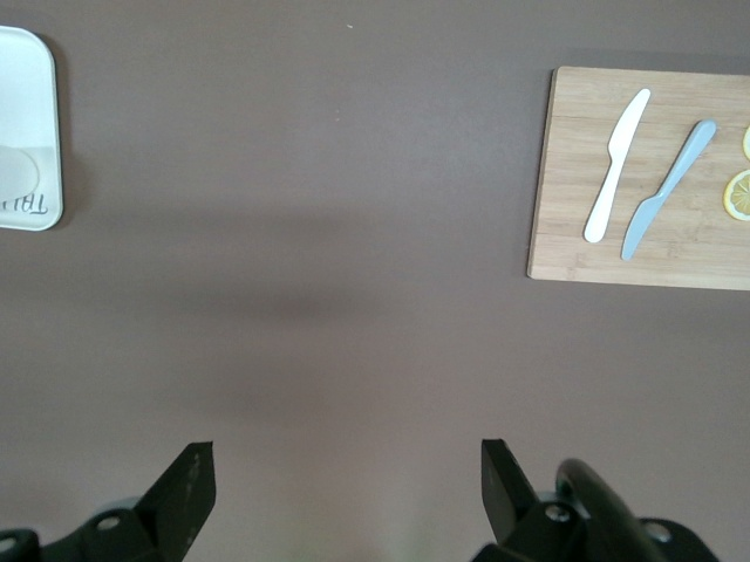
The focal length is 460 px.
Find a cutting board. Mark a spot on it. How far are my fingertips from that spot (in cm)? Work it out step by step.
Where the fingertips would meet: pixel (347, 447), depth ≈ 16.4 cm
Cutting board: pixel (694, 245), depth ≈ 53.3 cm
Forward = object depth - fingertip depth = 53.3 - 16.4 = 36.9 cm
Right of the fingertips ≈ 38.6 cm
Down from the fingertips ≈ -10.4 cm
Total distance = √(forward² + right² + down²) = √(36.9² + 38.6² + (-10.4)²) = 54.4 cm
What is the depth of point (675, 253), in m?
0.535
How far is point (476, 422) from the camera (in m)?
0.601
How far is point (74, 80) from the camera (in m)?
0.504
